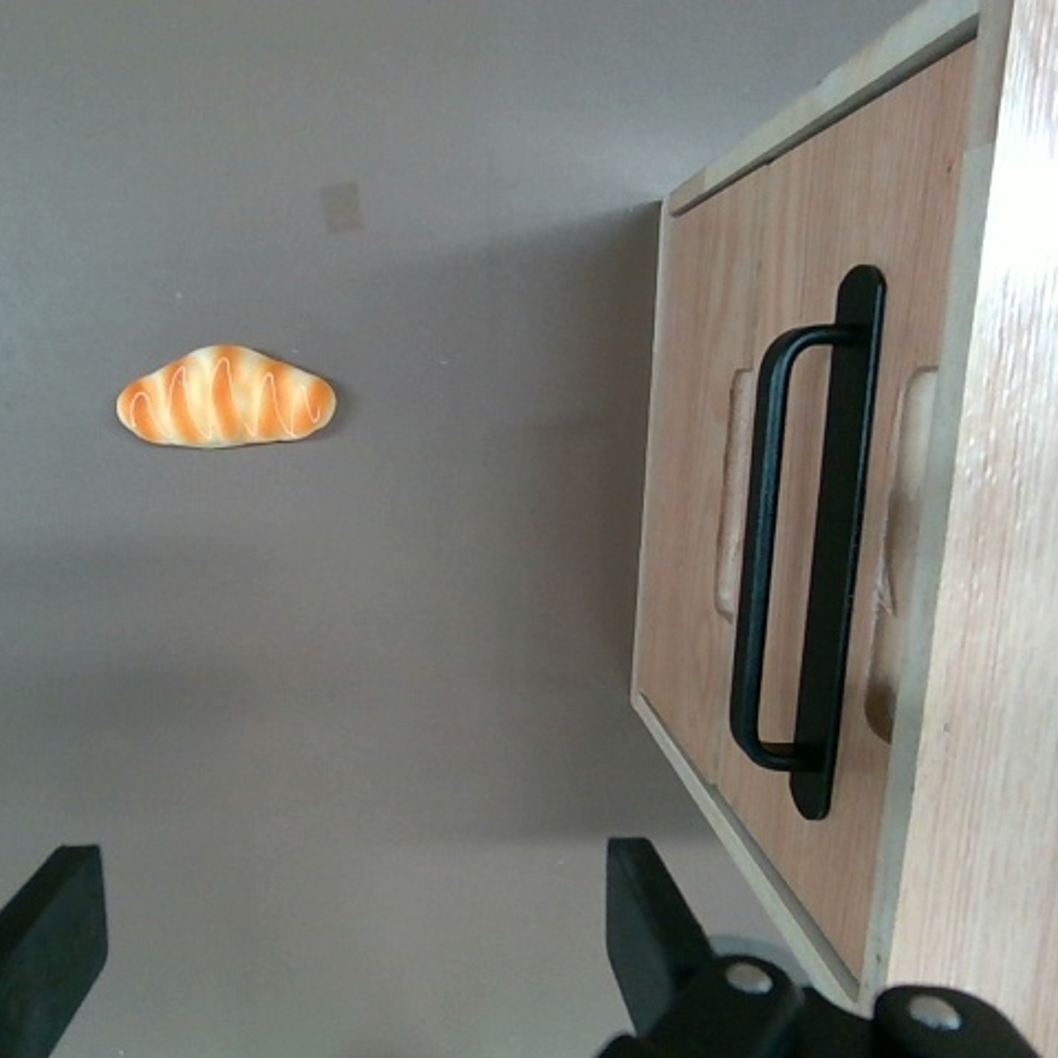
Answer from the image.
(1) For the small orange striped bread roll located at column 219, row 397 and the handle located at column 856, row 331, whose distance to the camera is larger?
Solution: The small orange striped bread roll
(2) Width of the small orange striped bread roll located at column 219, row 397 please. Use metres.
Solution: 0.063m
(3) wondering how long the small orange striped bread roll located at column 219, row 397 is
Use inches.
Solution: 5.3in
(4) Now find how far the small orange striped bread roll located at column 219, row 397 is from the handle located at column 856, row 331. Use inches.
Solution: 14.1in
